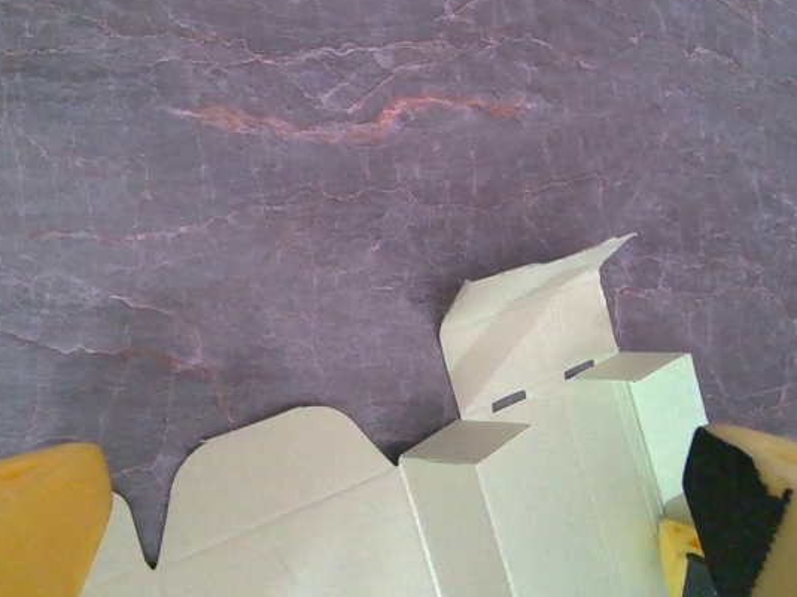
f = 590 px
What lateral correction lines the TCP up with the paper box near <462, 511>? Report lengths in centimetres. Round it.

3 cm right or so.

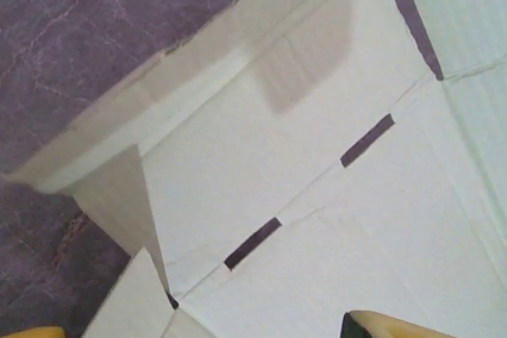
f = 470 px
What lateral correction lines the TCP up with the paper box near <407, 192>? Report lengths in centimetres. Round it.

6 cm right or so.

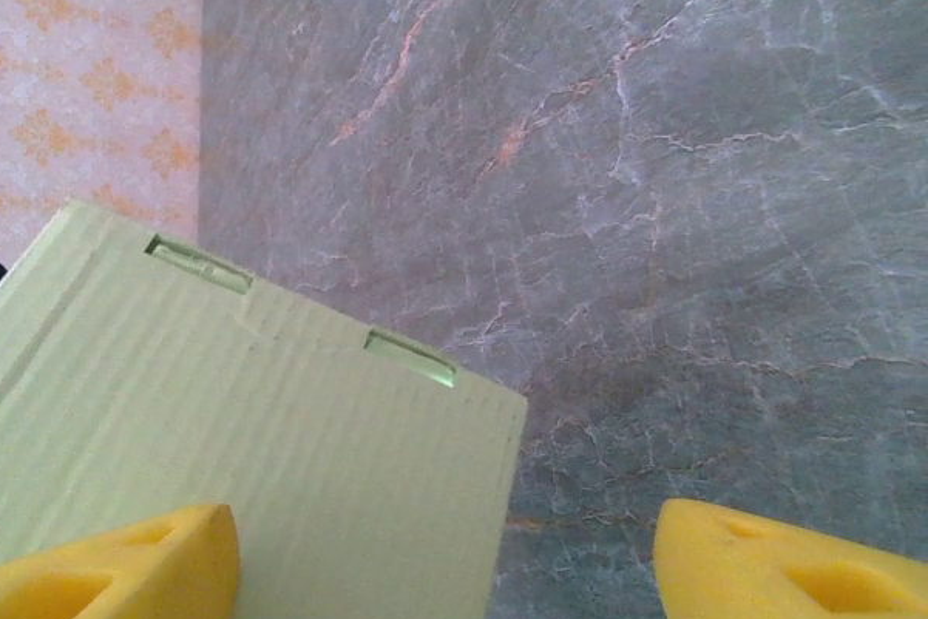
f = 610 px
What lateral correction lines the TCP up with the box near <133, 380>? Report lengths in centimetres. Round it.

5 cm left or so.

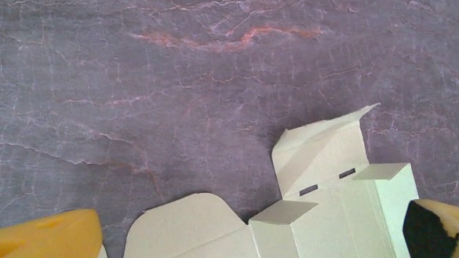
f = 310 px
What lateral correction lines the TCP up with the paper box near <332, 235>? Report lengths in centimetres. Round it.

6 cm right or so.

